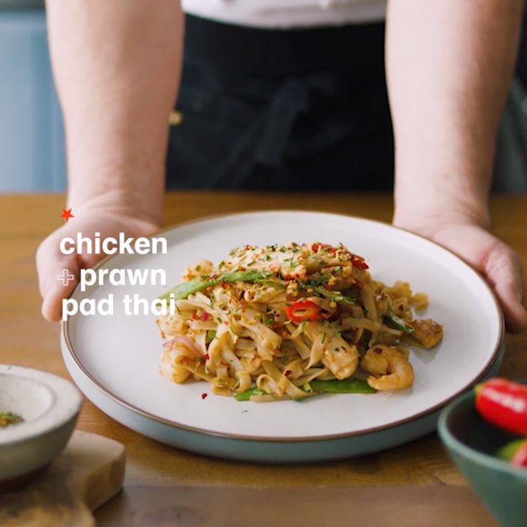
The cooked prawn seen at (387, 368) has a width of 3.3 centimeters.
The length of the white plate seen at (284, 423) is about 26.8 centimeters.
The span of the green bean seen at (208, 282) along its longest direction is 7.3 centimeters.
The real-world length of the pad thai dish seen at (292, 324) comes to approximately 17.5 centimeters.
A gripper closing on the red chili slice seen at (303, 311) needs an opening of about 1.3 centimeters.
